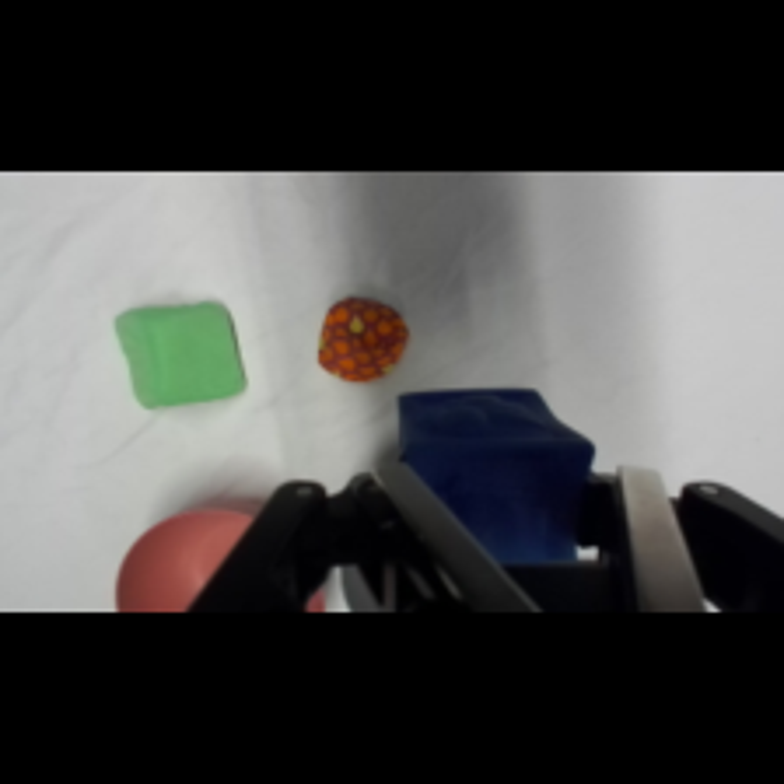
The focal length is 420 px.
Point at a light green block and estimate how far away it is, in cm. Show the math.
Position in the image: (176, 355)
Opposite edges: (174, 308), (186, 402)
Apparent span = sqrt((186 - 174)^2 + (402 - 308)^2) = 95 px
True span: about 7.4 cm
Distance = focal length * true span / apparent span = 420 * 7.4 / 95 = 32.7 cm
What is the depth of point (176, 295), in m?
0.360
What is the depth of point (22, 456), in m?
0.390
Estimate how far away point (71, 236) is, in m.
0.353
